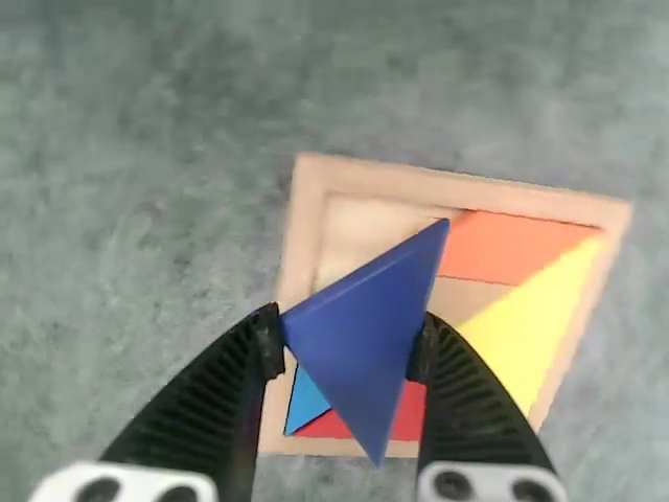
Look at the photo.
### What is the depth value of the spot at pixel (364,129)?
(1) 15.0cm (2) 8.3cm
1

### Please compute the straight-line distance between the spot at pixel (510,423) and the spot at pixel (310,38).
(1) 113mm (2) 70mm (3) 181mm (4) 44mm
1

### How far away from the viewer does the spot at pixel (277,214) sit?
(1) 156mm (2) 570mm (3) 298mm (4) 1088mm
1

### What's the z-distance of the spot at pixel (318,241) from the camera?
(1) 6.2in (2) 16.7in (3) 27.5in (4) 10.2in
1

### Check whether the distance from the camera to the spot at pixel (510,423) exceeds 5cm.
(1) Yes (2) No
1

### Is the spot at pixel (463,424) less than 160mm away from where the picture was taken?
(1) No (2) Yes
2

